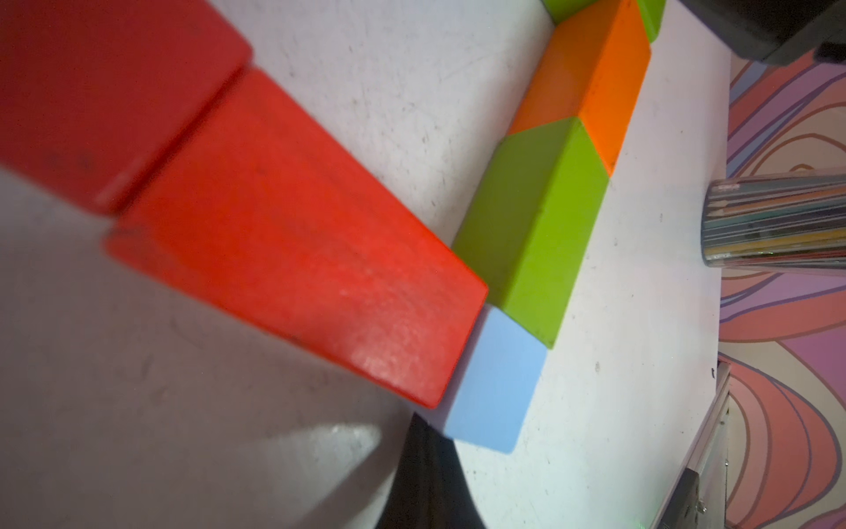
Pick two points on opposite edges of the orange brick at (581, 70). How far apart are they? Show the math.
Physical span ≈ 3.6 cm
Edge pixels: (544, 55), (638, 94)
Apparent span = √((638 − 544)² + (94 − 55)²) = 102 px
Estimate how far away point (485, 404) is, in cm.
7.2
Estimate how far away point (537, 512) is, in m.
0.14
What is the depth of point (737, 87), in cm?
36.8
